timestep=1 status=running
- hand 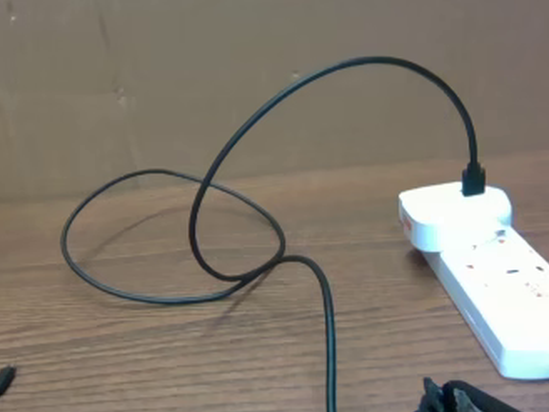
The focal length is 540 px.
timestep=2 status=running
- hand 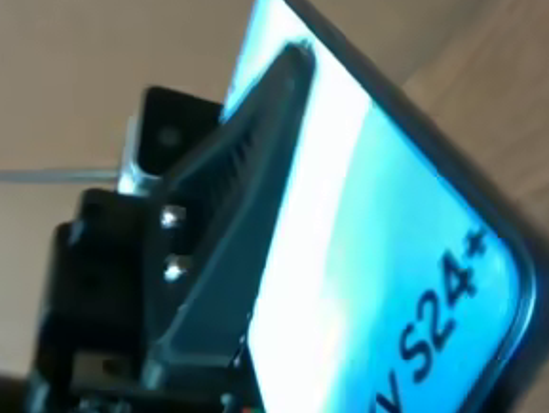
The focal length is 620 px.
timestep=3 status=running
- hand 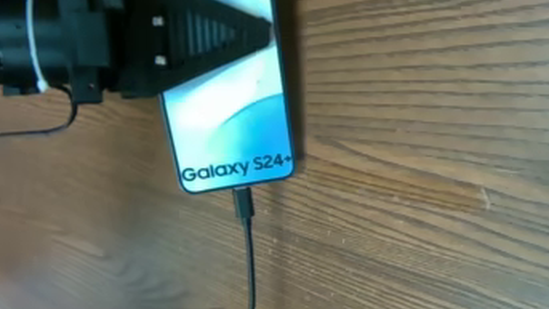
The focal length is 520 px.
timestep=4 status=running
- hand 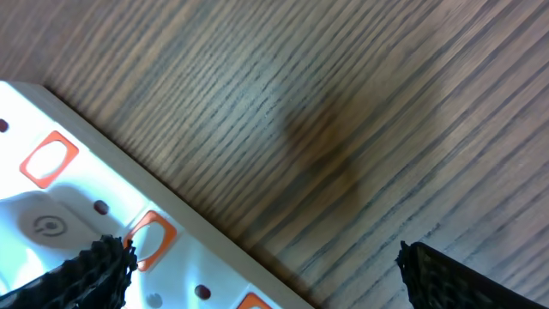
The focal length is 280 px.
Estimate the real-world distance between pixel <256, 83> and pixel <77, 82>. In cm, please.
9.0
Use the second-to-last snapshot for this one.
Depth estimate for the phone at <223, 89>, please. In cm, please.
32.6
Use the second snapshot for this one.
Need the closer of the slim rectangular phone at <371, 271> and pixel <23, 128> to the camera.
slim rectangular phone at <371, 271>
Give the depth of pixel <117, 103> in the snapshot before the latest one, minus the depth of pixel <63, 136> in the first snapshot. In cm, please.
-10.7
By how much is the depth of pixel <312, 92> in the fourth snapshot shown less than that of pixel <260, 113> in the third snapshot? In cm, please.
20.8
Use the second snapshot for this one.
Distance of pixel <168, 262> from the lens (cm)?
16.3
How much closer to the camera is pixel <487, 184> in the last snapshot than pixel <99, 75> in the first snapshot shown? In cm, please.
46.2
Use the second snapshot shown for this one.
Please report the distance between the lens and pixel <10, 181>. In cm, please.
99.5
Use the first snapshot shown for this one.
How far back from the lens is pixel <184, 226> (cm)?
54.2
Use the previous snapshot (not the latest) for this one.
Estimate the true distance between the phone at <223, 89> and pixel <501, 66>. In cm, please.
16.3
